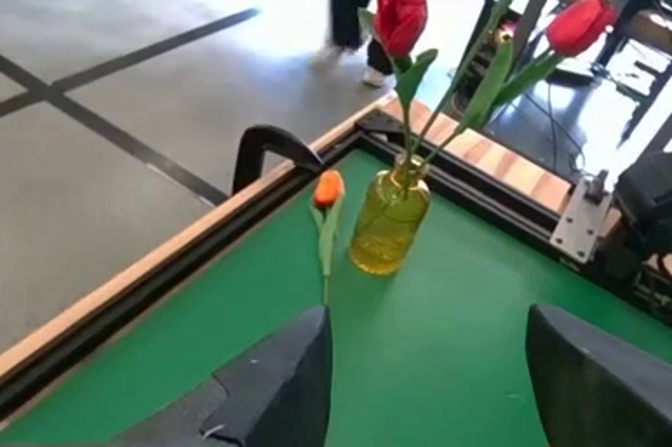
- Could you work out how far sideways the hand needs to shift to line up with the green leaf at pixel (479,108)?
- right: 7.0 centimetres
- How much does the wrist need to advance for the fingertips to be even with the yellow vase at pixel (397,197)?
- 43.2 centimetres
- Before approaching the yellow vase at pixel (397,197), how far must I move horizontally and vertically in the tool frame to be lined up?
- right: 0.7 centimetres, then down: 9.7 centimetres
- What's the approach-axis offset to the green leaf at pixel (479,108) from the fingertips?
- 36.7 centimetres
